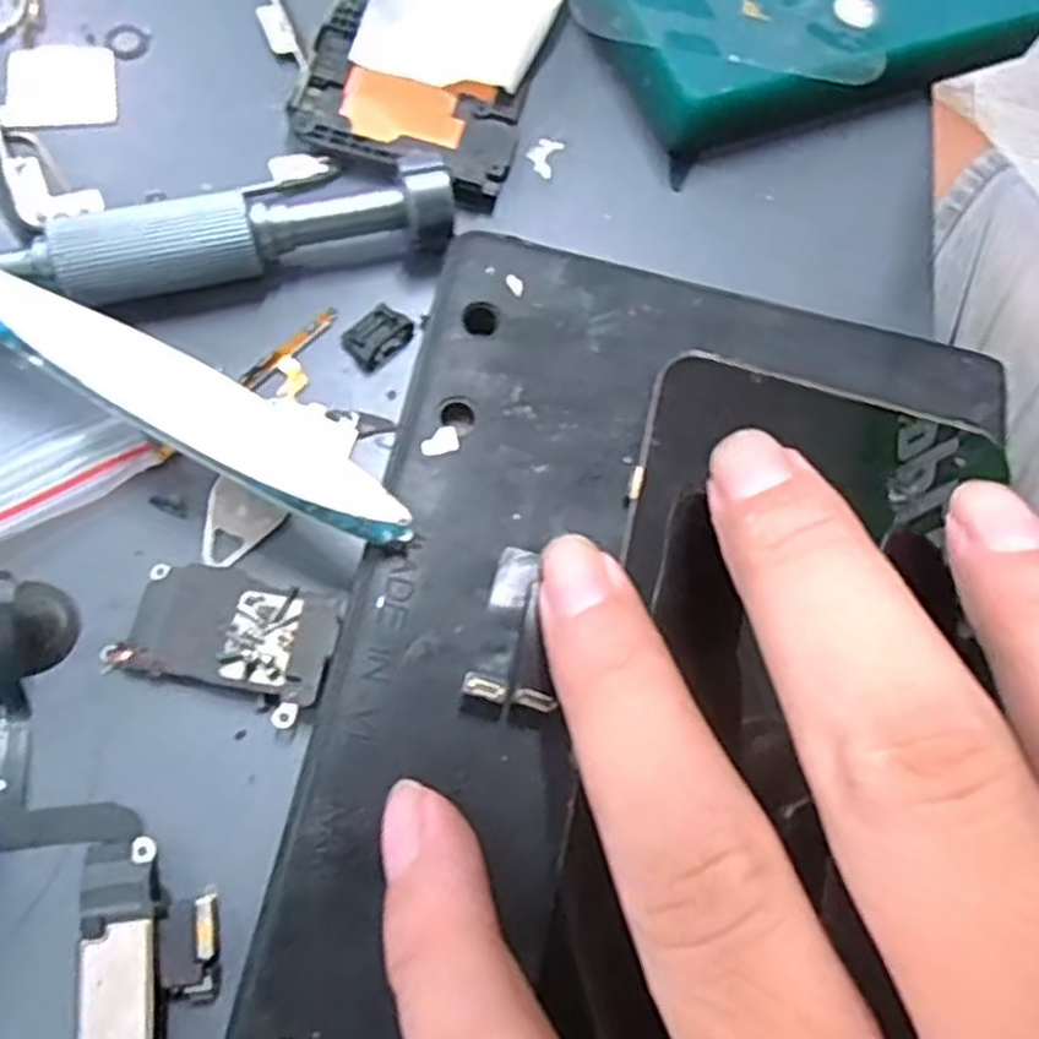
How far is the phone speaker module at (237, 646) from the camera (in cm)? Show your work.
Endpoints: (139, 602), (326, 669)
Real size ≈ 3.3 cm
Size in pixels = √((326 − 139)² + (669 − 602)²) = 199 px
Focal length ≈ 870 px
Distance = focal length × real size / size in pixels = 870 × 3.3 / 199 = 14.4 cm
